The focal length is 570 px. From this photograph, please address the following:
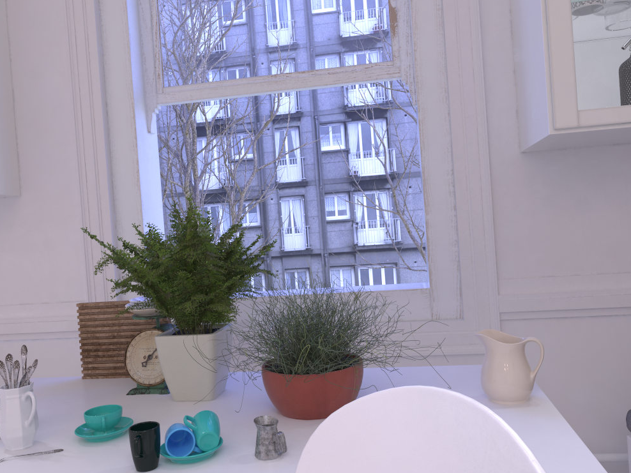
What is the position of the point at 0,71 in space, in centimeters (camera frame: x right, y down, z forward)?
(-115, -60, 206)

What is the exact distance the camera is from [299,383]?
3.97ft

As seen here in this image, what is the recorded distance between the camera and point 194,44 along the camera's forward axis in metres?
2.15

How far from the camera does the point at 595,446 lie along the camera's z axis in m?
1.83

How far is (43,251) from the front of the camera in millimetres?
2119

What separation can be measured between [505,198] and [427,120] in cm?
37

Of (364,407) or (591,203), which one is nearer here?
(364,407)

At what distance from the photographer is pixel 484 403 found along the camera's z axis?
49.9 inches

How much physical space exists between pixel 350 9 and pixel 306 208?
3.34m

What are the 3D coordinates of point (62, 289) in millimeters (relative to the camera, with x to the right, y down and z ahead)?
(-943, 197, 2108)

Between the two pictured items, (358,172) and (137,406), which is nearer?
(137,406)

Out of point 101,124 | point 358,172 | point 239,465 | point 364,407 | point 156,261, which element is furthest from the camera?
point 358,172

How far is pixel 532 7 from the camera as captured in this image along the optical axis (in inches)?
60.5

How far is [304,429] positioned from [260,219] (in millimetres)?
4302

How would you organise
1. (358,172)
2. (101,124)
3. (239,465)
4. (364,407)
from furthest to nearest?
(358,172)
(101,124)
(239,465)
(364,407)

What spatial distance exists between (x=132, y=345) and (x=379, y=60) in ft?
4.22

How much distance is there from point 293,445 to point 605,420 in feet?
4.01

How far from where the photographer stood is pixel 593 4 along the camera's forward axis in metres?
1.42

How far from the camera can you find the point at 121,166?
210 centimetres

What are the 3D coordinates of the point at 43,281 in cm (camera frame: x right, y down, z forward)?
(-102, 17, 212)

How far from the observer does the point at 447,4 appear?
1862mm

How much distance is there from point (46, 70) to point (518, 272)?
183cm

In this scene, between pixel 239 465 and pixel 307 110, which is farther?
pixel 307 110
